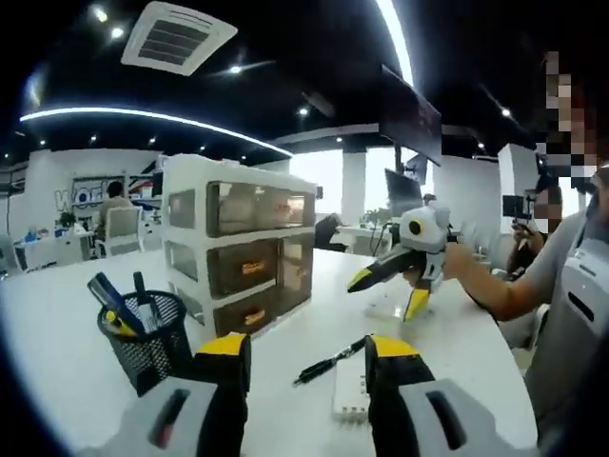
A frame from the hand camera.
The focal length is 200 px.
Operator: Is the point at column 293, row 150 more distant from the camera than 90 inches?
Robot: yes
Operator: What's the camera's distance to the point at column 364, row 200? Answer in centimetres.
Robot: ~436.8 centimetres
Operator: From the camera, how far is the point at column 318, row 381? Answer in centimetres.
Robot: ~20.8 centimetres
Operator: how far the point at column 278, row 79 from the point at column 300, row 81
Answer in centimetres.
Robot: ~32.5 centimetres
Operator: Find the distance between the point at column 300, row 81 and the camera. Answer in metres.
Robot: ~2.272 metres
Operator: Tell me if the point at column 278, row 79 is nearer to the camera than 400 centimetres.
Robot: yes
